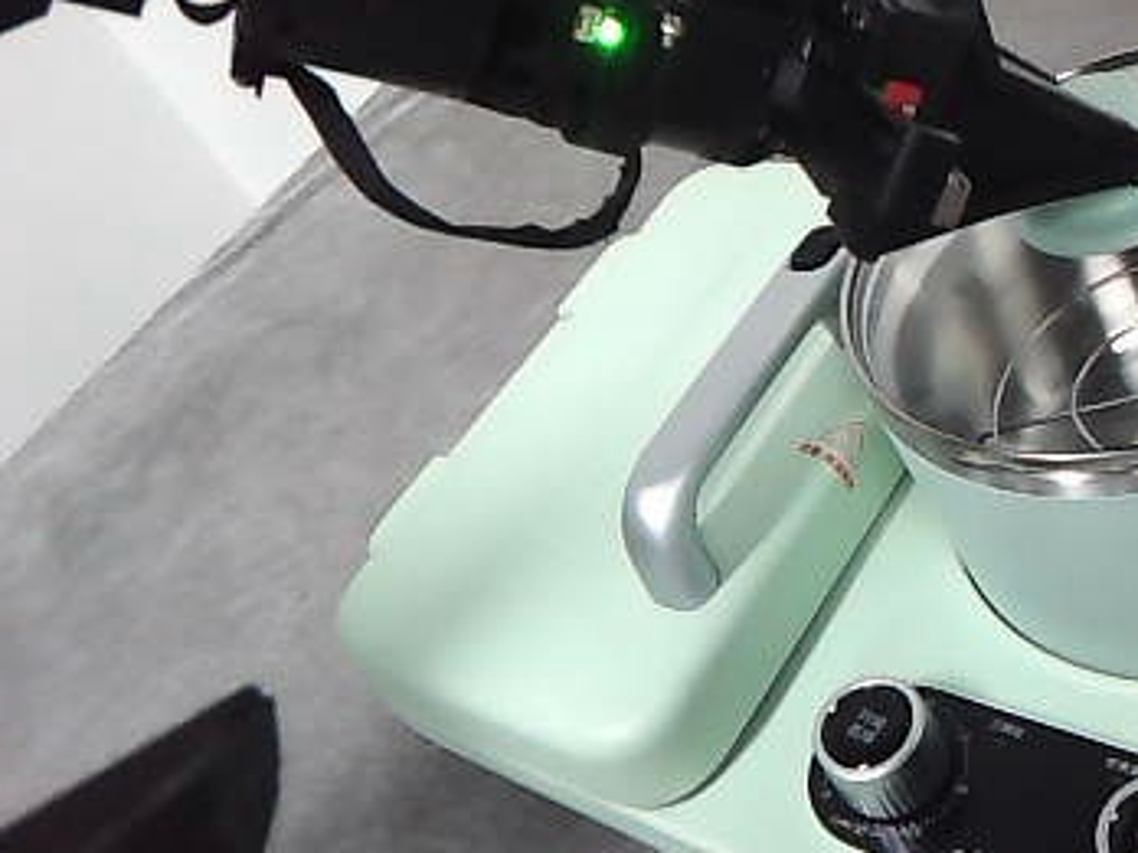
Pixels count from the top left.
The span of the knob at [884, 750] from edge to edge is 3.2 centimeters.
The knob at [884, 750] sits 39.2 centimeters from the camera.
